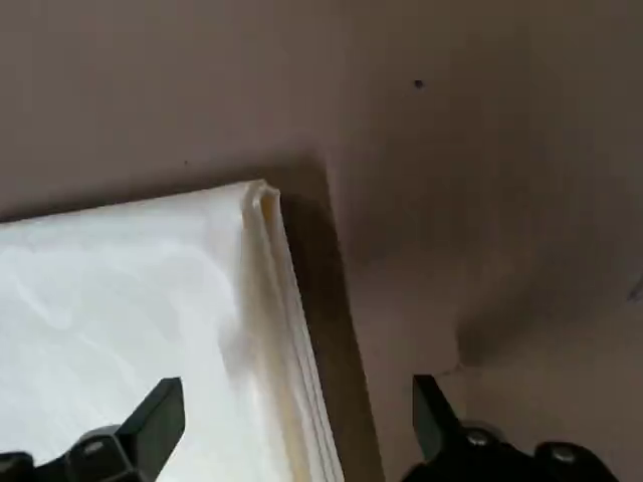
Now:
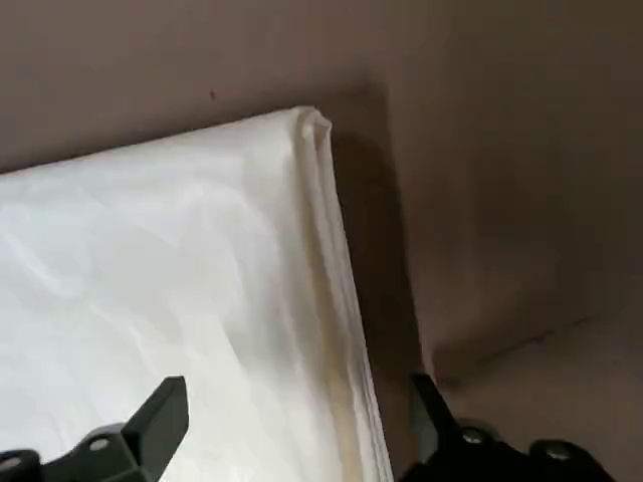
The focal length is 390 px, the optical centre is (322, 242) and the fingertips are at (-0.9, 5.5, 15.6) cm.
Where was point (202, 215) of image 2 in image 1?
[173, 264]
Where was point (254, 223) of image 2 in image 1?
[218, 271]
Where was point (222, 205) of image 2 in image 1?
[189, 257]
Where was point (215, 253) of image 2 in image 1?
[187, 294]
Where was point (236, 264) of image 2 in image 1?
[201, 303]
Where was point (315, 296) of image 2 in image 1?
[270, 321]
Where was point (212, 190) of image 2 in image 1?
[180, 245]
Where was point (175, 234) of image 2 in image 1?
[151, 278]
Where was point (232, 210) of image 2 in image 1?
[197, 261]
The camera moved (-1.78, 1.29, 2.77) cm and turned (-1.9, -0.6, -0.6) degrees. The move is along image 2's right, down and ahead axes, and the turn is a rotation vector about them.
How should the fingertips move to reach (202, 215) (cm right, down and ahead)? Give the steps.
Same point in image 1: (173, 264)
Lens distortion: small
Corrected for the turn = (173, 264) rotated by (1.9, 0.6, 0.6) degrees = (178, 249)
Parallax in y = 249 - 215 = 34 px
Pixels from centre = 249 - 242 = 7 px
Depth = (focal length * move down - pixels from centre * move ahead) / parallax = (390 * 1.29 - 7 * 2.77) / 34 = (503.1 - 19.39) / 34 = 483.71 / 34 = 14.2 cm
Right of the camera = (x - centre x) * depth / focal length = (202 - 322) * 14.2 / 390 = -4.4 cm
Down from the camera = (y - centre y) * depth / focal length = (215 - 242) * 14.2 / 390 = -1.0 cm
From the fingertips = (right, down, depth) - fingertips = (-4.4, -1.0, 14.2) - (-0.9, 5.5, 15.6) = (-3.5, -6.5, -1.4) cm
Between the fingers? no
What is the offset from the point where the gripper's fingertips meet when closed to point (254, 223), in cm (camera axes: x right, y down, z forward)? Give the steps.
Same point in image 1: (218, 271)
Lens distortion: small
Corrected for the turn = (218, 271) rotated by (1.9, 0.6, 0.6) degrees = (222, 257)
Parallax in y = 257 - 223 = 34 px
Pixels from centre = 257 - 242 = 15 px
Depth = (focal length * move down - pixels from centre * move ahead) / parallax = (390 * 1.29 - 15 * 2.77) / 34 = (503.1 - 41.55) / 34 = 461.55 / 34 = 13.6 cm
Right of the camera = (x - centre x) * depth / focal length = (254 - 322) * 13.6 / 390 = -2.4 cm
Down from the camera = (y - centre y) * depth / focal length = (223 - 242) * 13.6 / 390 = -0.7 cm
From the fingertips = (right, down, depth) - fingertips = (-2.4, -0.7, 13.6) - (-0.9, 5.5, 15.6) = (-1.5, -6.2, -2.0) cm
Between the fingers? no
